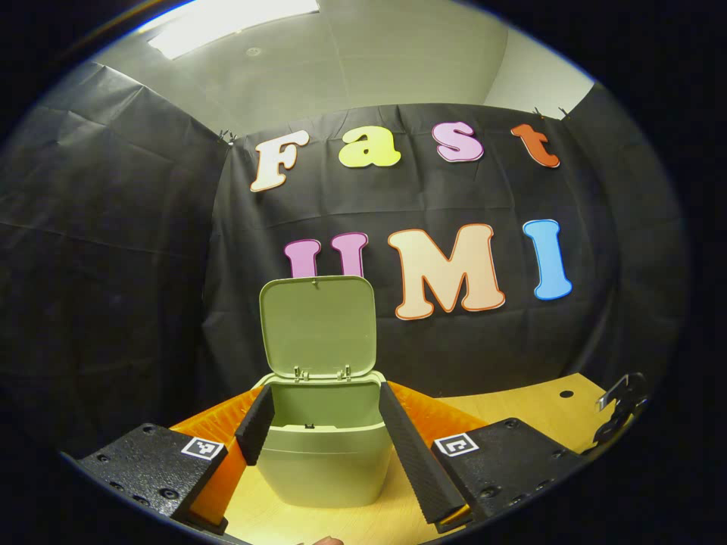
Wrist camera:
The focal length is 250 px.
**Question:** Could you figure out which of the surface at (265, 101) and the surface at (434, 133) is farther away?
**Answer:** The surface at (265, 101).

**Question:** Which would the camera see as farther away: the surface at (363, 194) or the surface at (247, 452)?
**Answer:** The surface at (363, 194).

